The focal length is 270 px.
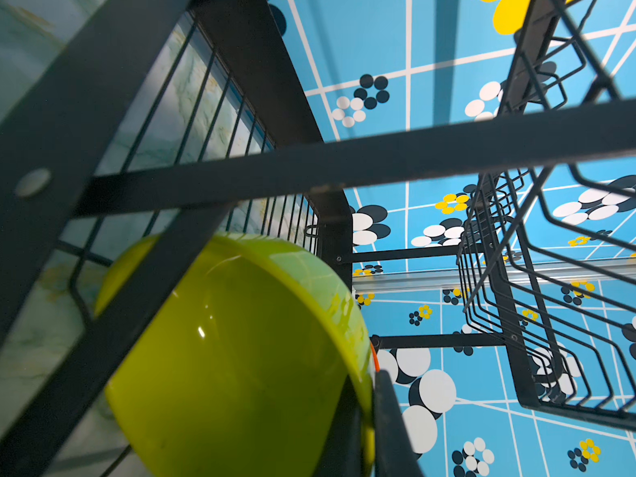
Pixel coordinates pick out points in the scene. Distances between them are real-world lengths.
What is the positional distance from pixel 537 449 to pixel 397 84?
0.626m

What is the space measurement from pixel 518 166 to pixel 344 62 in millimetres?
264

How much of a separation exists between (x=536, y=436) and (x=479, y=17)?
2.086 ft

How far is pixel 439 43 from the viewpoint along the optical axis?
23.5 cm

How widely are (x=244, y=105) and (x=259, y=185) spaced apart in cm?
20.7

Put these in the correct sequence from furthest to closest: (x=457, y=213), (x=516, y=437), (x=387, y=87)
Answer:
(x=516, y=437) > (x=457, y=213) > (x=387, y=87)

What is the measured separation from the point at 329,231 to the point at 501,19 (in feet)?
0.896

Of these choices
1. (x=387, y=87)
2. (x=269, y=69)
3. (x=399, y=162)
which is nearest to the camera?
(x=399, y=162)

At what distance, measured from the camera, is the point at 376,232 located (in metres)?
0.509

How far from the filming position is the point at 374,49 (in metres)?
0.249

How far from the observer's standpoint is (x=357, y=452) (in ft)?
0.200

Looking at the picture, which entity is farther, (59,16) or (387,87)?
(387,87)

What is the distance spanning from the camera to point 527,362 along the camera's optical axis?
232mm

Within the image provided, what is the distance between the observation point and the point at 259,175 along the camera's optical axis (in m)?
0.063

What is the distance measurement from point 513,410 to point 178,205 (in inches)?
26.30

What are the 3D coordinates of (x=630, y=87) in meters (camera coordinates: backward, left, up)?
(-0.237, -0.327, 0.148)

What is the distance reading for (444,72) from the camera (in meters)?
0.255

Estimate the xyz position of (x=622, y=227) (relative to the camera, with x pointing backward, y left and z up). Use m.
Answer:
(-0.426, -0.563, 0.018)

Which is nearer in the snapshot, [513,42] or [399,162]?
[399,162]

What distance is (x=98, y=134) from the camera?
0.081 m

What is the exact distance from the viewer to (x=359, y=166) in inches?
2.17

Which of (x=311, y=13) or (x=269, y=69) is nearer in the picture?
(x=269, y=69)

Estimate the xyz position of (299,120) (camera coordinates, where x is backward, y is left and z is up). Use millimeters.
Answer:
(-250, 14, 100)
